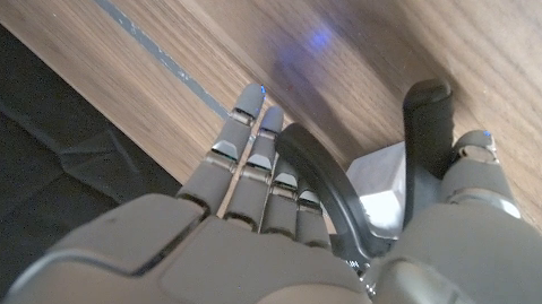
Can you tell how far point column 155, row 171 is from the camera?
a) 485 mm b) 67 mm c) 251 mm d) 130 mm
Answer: a) 485 mm
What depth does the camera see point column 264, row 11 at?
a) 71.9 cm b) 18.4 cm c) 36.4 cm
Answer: b) 18.4 cm
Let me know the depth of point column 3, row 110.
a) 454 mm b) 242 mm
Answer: a) 454 mm
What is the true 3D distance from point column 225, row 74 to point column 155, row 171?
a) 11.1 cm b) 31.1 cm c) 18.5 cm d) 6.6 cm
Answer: b) 31.1 cm
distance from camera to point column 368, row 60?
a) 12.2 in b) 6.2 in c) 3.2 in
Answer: b) 6.2 in
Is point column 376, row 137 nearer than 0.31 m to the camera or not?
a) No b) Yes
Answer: b) Yes
